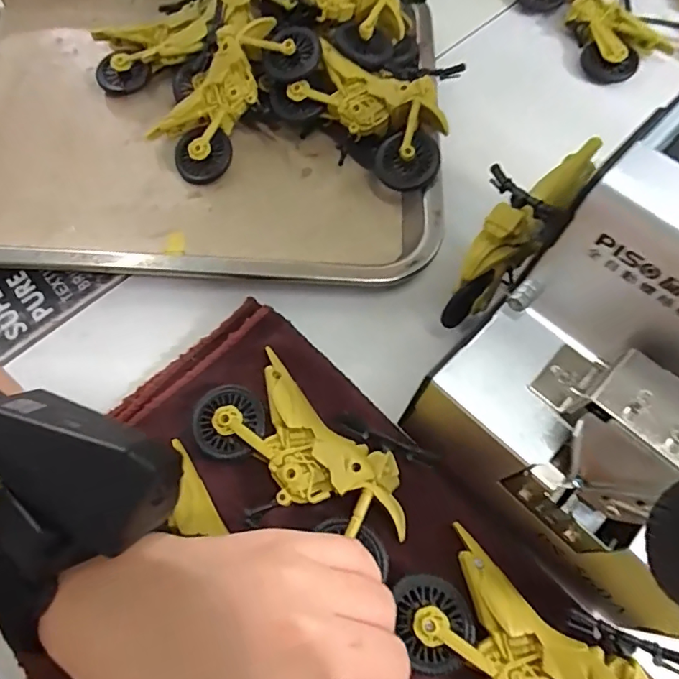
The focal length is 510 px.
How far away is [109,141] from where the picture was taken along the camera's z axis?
332mm

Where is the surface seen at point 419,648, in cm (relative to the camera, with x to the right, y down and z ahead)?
(3.2, 13.0, 22.3)

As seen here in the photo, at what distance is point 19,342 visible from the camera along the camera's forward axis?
0.276 m

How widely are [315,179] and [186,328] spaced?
0.129m

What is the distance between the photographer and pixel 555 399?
0.199 metres

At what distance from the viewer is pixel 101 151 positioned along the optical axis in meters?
0.330

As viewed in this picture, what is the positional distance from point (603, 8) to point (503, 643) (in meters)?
0.423

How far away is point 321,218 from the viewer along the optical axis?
1.058ft

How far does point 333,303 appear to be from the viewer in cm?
29.5

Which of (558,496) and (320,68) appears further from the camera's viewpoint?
(320,68)

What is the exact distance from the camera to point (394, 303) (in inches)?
11.91

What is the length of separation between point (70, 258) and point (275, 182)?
133 millimetres

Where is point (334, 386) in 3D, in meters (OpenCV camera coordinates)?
(-0.004, 0.025, 0.273)

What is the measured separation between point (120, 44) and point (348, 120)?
18.4 cm

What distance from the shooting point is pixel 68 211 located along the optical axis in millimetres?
311

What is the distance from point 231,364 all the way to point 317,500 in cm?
8.5

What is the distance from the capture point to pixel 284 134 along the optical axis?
1.121ft

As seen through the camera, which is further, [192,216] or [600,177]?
[192,216]

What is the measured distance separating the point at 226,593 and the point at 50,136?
0.322 m

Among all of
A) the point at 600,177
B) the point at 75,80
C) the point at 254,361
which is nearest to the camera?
the point at 600,177

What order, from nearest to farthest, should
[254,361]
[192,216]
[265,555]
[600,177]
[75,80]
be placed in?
[600,177]
[265,555]
[254,361]
[192,216]
[75,80]

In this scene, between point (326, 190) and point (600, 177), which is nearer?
point (600, 177)

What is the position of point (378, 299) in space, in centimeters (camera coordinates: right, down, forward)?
(2.1, -2.4, 30.2)
